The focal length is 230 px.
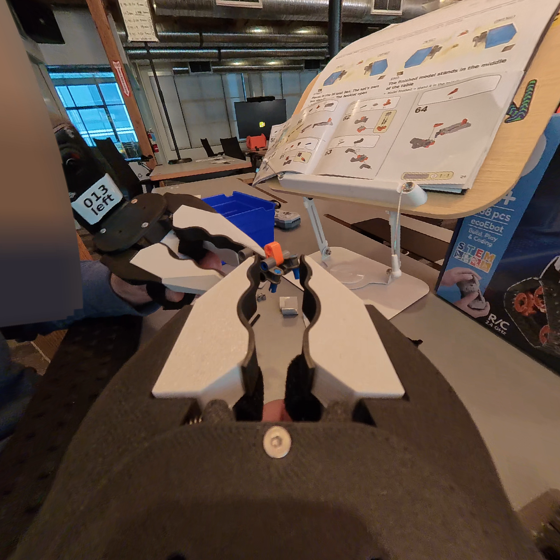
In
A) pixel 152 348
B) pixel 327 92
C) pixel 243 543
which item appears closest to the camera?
pixel 243 543

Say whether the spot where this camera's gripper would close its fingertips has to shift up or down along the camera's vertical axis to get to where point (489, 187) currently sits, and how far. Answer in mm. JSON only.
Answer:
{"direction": "up", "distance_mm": 70}

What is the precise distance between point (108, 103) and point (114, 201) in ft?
22.76

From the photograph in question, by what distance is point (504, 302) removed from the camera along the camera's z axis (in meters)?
0.27

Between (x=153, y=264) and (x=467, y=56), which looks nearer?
(x=153, y=264)

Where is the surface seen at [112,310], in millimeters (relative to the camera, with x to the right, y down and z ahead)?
(-238, 44, 333)

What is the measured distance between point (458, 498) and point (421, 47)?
0.45m

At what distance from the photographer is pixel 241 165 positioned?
181.6cm

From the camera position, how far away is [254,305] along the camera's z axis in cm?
10.9

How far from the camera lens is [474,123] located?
0.23 metres

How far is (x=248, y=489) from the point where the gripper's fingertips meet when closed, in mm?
122

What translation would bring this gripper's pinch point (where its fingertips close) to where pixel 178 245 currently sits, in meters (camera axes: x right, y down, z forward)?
(-0.094, -0.017, 0.066)

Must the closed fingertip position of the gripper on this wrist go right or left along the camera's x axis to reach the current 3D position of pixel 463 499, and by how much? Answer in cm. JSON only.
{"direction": "right", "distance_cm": 3.2}

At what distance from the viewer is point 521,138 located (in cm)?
21.2

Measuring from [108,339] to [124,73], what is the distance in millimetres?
5192

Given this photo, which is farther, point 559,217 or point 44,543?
point 559,217

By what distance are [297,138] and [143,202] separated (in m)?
0.25

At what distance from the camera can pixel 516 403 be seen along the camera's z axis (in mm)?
223

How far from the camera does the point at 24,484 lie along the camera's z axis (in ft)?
0.61

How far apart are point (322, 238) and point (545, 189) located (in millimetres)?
287

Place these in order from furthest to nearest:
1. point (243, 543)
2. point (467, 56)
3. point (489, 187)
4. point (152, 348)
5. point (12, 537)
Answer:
point (467, 56) → point (489, 187) → point (12, 537) → point (152, 348) → point (243, 543)

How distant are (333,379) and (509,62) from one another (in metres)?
0.36

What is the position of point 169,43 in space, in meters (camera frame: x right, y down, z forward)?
(-2.095, -4.468, 4.435)

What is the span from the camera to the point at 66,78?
4570 millimetres

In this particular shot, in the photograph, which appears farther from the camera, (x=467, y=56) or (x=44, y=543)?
(x=467, y=56)

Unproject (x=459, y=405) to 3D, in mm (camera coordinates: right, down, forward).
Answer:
(46, 32, 60)

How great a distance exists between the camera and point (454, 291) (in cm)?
33.2
